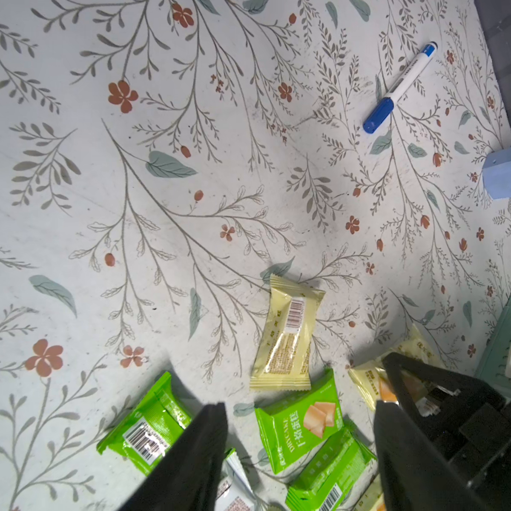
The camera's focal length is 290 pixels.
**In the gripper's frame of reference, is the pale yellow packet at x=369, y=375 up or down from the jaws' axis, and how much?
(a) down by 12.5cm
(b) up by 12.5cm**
(a)

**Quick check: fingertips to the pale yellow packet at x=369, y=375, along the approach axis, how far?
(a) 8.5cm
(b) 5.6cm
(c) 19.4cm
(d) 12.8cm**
(d)

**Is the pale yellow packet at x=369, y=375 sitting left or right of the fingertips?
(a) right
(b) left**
(a)

